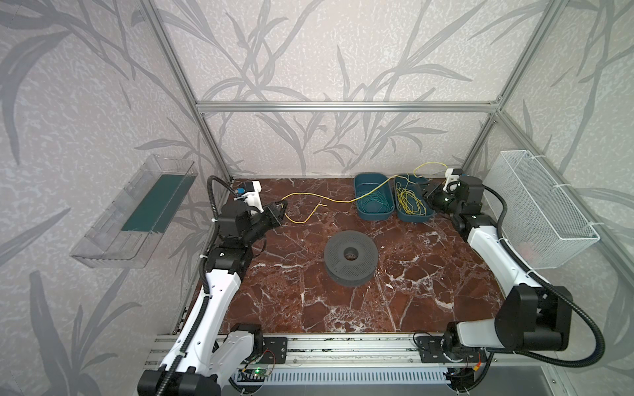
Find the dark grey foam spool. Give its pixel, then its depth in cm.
(355, 263), 87.3 cm
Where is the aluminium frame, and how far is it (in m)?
(221, 158), 1.157 m
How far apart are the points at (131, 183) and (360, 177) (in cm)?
84.6
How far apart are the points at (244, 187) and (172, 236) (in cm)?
43.7
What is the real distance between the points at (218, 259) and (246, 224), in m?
0.10
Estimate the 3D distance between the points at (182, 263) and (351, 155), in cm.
84.5
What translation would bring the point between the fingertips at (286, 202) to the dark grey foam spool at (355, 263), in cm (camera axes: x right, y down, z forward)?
22.3, 22.1, 13.1
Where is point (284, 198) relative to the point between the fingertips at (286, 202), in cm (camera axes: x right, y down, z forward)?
-0.4, -1.1, -0.4
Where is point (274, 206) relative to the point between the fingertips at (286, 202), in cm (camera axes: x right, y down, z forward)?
-1.2, 1.1, -9.1
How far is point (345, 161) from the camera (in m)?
1.22
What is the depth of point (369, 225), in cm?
106.0
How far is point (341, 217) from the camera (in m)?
1.09
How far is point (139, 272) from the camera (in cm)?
71.7
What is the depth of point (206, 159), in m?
1.09
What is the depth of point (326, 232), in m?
1.03
